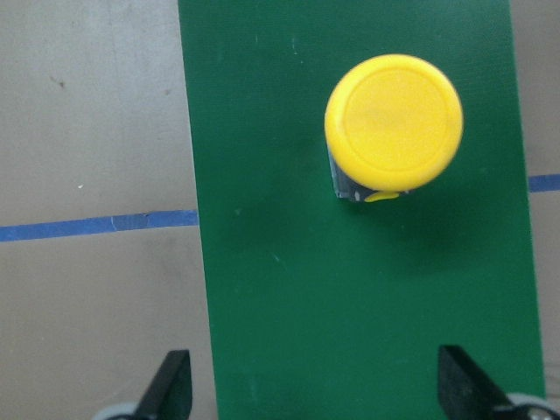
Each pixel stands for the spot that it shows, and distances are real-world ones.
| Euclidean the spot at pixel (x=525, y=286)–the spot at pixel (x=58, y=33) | 30.7 cm |
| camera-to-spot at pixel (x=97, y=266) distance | 26.5 cm |
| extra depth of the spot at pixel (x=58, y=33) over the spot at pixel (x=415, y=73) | 13.5 cm |
